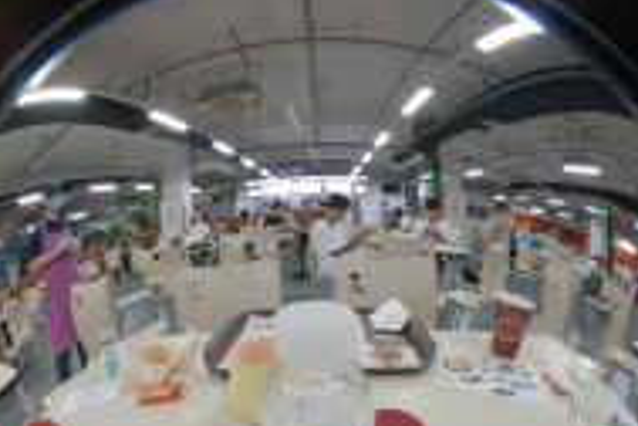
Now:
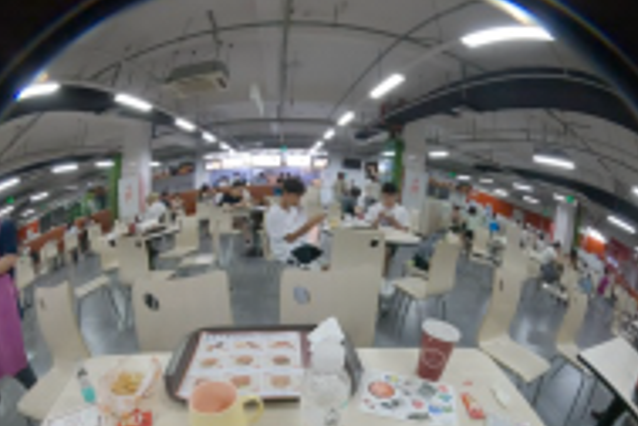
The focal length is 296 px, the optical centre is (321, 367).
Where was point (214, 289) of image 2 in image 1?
[264, 274]
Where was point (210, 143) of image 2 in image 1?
[250, 169]
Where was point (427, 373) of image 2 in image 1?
[503, 351]
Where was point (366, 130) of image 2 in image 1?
[402, 151]
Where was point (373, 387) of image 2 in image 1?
[448, 363]
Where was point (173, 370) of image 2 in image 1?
[215, 344]
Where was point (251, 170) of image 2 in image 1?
[293, 197]
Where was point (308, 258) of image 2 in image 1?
hidden
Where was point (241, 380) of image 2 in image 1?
hidden
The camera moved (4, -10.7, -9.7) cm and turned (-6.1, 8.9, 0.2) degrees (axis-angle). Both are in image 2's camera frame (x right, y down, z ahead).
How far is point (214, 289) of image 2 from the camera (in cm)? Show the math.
Same point in image 1: (264, 274)
Lens distortion: too large to triangulate
Depth ~ 88.2 cm
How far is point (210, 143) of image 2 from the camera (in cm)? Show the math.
Same point in image 1: (250, 169)
Lens distortion: too large to triangulate
Depth ~ 553.9 cm
